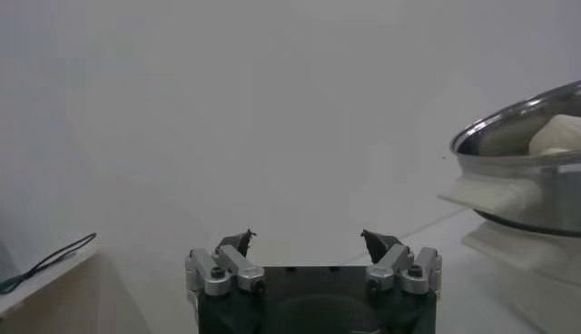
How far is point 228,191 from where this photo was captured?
627 mm

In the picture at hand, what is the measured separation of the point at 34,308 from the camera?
0.644m

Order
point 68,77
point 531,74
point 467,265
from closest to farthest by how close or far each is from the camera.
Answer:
point 467,265, point 68,77, point 531,74

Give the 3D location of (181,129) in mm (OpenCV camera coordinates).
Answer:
(-222, -78, 597)

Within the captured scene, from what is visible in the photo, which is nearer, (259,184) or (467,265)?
(467,265)

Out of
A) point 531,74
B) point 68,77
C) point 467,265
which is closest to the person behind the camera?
point 467,265

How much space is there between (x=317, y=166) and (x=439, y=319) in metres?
0.343

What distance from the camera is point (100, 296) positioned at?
651mm

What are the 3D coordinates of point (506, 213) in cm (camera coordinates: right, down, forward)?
(19.6, 4.2, 27.1)

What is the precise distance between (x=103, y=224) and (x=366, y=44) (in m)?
0.656

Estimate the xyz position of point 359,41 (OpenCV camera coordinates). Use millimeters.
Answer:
(133, -252, 591)

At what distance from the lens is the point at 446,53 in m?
0.604

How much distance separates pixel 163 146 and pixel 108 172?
12.6cm

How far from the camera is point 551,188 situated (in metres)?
0.233

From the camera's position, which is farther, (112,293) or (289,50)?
(112,293)

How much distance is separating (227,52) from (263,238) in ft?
1.279

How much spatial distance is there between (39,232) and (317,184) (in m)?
0.589

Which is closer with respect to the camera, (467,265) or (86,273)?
(467,265)

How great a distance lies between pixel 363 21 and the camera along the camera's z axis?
58.5 cm

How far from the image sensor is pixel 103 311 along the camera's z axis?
65.8cm

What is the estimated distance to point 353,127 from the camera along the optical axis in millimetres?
621

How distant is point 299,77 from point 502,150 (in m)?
0.368

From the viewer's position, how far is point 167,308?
66.7cm
